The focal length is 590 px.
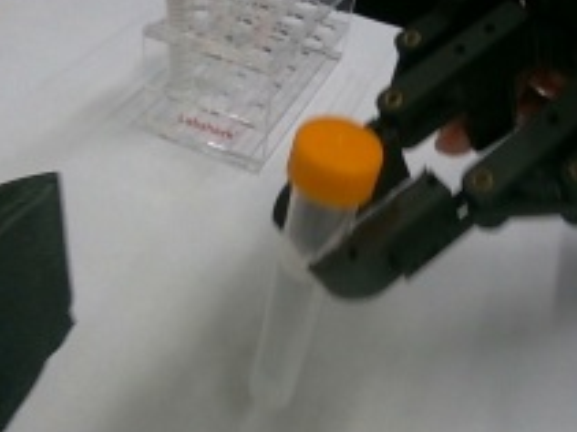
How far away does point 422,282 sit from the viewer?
12.34 inches

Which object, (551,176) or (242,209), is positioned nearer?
(551,176)

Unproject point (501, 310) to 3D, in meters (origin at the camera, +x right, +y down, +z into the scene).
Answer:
(0.109, 0.048, 0.308)

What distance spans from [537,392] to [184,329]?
16.4 centimetres

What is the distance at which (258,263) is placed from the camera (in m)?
0.308

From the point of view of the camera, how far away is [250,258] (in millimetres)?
310

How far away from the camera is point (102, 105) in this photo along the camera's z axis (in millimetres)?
384

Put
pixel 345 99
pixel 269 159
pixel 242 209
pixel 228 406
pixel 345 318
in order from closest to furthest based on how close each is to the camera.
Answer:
pixel 228 406 → pixel 345 318 → pixel 242 209 → pixel 269 159 → pixel 345 99

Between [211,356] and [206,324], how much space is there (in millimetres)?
18

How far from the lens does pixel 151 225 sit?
1.042ft

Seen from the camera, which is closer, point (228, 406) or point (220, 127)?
point (228, 406)

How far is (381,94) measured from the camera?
0.174 m

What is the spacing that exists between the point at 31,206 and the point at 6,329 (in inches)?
0.62

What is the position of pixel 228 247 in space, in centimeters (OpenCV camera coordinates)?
(-3.2, 1.6, 31.4)

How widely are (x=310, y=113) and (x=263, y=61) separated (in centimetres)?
9.6

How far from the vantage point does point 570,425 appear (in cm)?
26.7

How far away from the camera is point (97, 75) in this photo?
1.340ft

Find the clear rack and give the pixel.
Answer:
[247,77]
